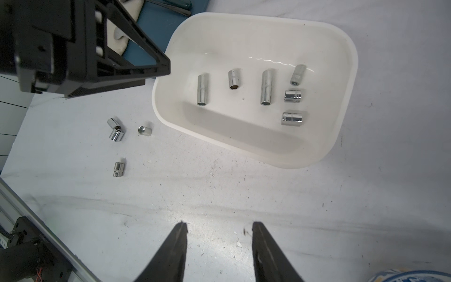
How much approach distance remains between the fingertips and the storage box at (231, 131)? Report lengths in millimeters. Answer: 178
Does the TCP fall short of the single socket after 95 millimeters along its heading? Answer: yes
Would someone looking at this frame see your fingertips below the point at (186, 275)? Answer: no
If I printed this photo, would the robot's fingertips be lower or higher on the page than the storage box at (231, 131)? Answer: lower
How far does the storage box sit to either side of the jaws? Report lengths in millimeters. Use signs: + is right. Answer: 16
